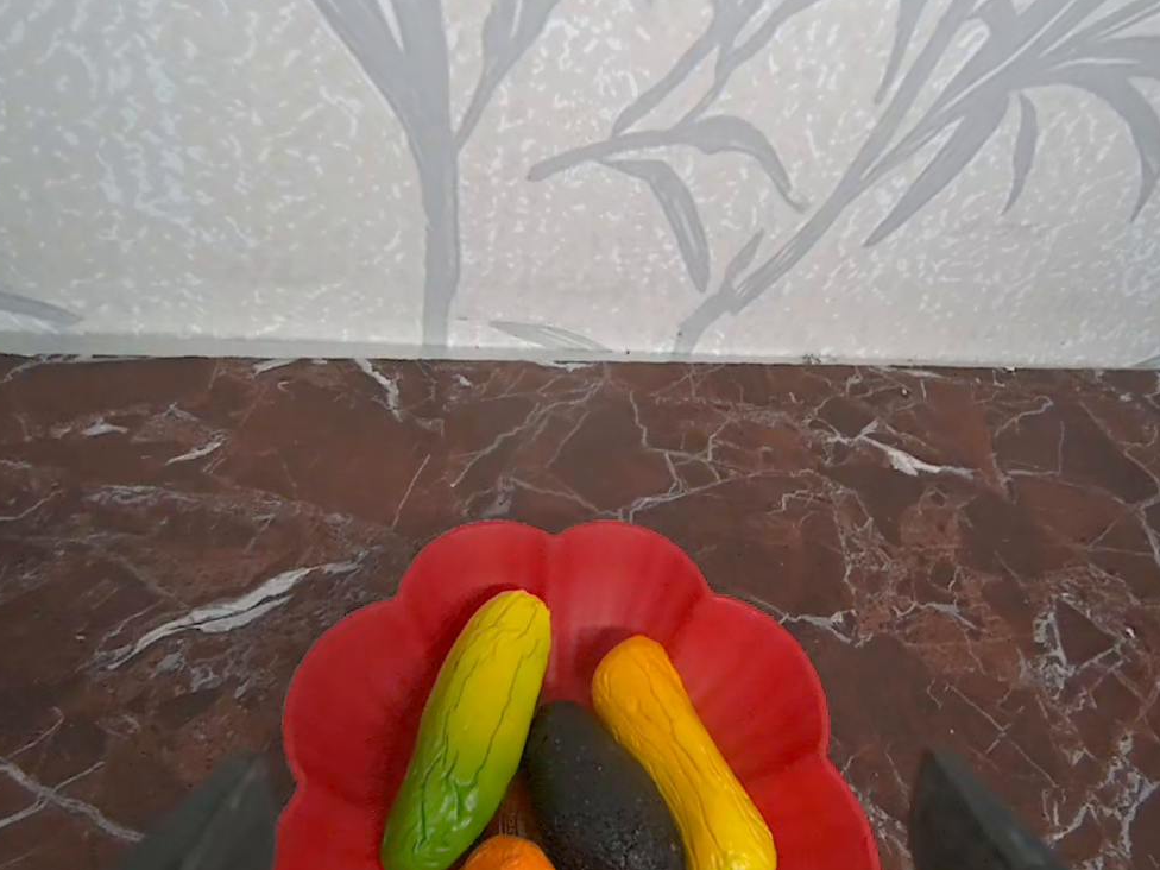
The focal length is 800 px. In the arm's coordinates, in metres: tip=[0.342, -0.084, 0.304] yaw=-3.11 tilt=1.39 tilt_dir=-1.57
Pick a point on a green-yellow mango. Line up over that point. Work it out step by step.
Green-yellow mango: pixel (472, 732)
Where the gripper would land: below the image
Offset right in the image ≈ -0.004 m
Offset up in the image ≈ 0.136 m
Image right, in the arm's axes = (cos(yaw), sin(yaw)) = (cos(-3.11), sin(-3.11)) = (-1.000, -0.032)
Image up, in the arm's axes = (-sin(yaw), cos(yaw)) = (0.032, -1.000)
Move = offset right × image right + offset up × image up = -0.004 × (-1.000, -0.032) + 0.136 × (0.032, -1.000) = (0.008, -0.136) m
Target = tip + move = (0.342, -0.084) + (0.008, -0.136) = (0.350, -0.220) m
Length of the move = √(0.008² + (-0.136)²) = 0.136 m
Lined up to begin with (within 0.02 m)? 0.136 ≥ 0.02, so no
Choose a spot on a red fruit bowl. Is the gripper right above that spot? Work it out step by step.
Red fruit bowl: pixel (341, 717)
Where the gripper would land: below the image
Offset right in the image ≈ -0.061 m
Offset up in the image ≈ 0.146 m
Image right, in the arm's axes = (cos(yaw), sin(yaw)) = (cos(-3.11), sin(-3.11)) = (-1.000, -0.032)
Image up, in the arm's axes = (-sin(yaw), cos(yaw)) = (0.032, -1.000)
Move = offset right × image right + offset up × image up = -0.061 × (-1.000, -0.032) + 0.146 × (0.032, -1.000) = (0.066, -0.144) m
Target = tip + move = (0.342, -0.084) + (0.066, -0.144) = (0.408, -0.228) m
Length of the move = √(0.066² + (-0.144)²) = 0.158 m
Lined up (within 0.02 m)? 0.158 ≥ 0.02, so no
